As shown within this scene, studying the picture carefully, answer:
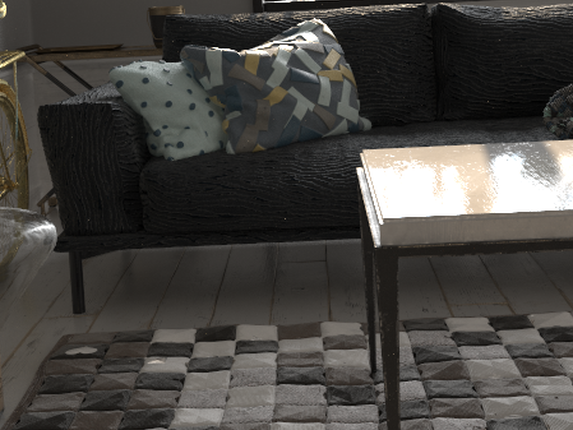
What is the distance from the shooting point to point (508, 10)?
11.8 feet

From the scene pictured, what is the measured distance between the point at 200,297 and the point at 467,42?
45.5 inches

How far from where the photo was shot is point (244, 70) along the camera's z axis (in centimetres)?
321

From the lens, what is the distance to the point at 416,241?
1775 mm

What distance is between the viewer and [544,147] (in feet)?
7.76

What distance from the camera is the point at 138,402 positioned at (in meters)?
2.42

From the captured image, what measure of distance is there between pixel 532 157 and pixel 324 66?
121cm

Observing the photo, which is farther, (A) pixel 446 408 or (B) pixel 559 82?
(B) pixel 559 82

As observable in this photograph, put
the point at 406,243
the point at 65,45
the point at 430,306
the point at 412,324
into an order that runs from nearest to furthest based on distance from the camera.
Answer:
1. the point at 406,243
2. the point at 412,324
3. the point at 430,306
4. the point at 65,45

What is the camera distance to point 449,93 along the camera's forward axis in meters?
3.60

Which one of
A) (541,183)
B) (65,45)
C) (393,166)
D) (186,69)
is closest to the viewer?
(541,183)

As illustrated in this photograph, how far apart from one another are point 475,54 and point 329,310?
0.98 meters

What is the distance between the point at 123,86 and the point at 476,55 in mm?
1124

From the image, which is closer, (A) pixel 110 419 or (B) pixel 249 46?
(A) pixel 110 419

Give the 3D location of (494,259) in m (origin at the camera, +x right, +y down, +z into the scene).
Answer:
(0.64, 0.13, 3.50)

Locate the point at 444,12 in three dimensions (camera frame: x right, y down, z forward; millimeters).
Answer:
(506, -645, 3557)

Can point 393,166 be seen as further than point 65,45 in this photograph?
No

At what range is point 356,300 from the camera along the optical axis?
3.15 m

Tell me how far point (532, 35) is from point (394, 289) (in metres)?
1.94

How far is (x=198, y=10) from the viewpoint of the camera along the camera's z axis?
4616mm

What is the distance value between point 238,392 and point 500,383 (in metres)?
0.55

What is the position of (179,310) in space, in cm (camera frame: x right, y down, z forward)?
(-29, 26, 314)

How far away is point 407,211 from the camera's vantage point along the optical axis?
5.96 ft
